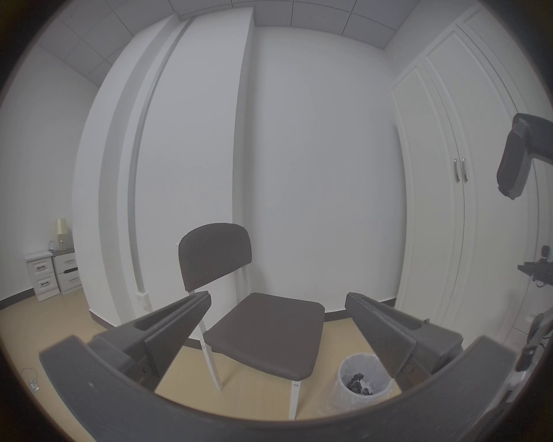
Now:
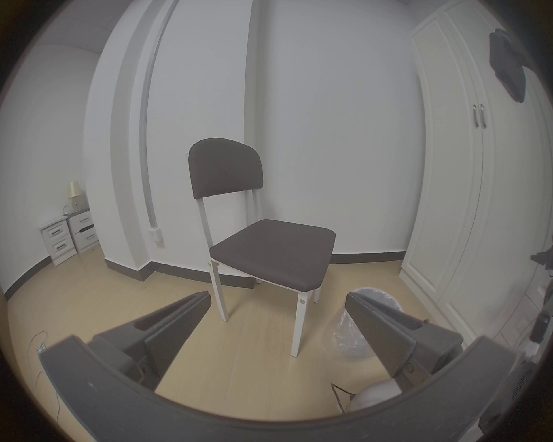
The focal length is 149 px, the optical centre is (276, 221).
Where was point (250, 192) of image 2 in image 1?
[239, 269]
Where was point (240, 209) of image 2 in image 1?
[230, 285]
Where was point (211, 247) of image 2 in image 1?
[204, 332]
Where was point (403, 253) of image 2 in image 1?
[393, 300]
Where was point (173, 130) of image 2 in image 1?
[162, 200]
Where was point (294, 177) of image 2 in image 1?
[281, 244]
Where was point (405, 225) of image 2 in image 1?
[392, 275]
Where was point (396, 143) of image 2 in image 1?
[378, 201]
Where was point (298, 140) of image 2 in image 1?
[285, 209]
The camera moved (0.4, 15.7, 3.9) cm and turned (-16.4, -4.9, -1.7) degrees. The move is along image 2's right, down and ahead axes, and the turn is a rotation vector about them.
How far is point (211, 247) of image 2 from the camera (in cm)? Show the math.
Same point in image 1: (204, 332)
Lens distortion: too large to triangulate
Depth by eye ≈ 48.9 cm
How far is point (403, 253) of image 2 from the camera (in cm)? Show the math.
Same point in image 1: (393, 300)
Lens distortion: too large to triangulate
Depth by eye ≈ 104.6 cm
